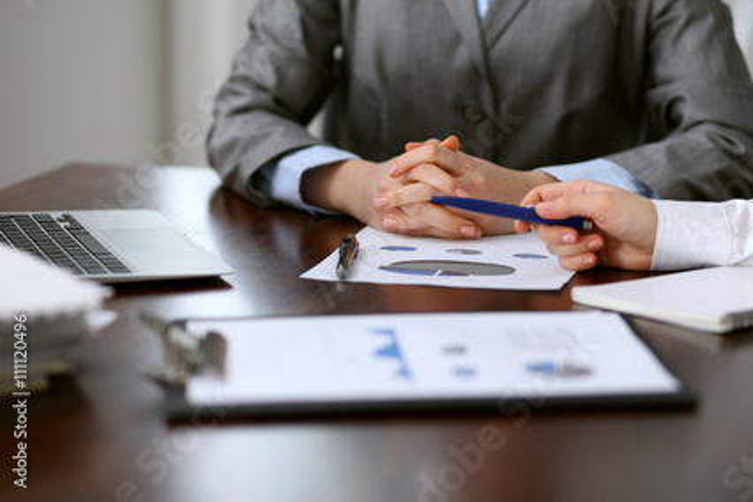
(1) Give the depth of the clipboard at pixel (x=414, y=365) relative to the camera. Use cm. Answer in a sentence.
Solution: From the lens, the clipboard at pixel (x=414, y=365) is about 92.5 cm away.
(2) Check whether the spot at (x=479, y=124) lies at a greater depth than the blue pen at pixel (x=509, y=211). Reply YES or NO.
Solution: YES
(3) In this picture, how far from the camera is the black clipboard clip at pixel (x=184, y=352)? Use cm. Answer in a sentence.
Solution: Looking through the camera, the black clipboard clip at pixel (x=184, y=352) is about 91.3 cm away.
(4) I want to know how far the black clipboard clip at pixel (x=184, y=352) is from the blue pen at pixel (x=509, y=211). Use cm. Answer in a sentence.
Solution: The actual distance between the black clipboard clip at pixel (x=184, y=352) and the blue pen at pixel (x=509, y=211) is close to 37.2 cm.
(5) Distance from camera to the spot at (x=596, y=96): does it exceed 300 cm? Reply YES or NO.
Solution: NO
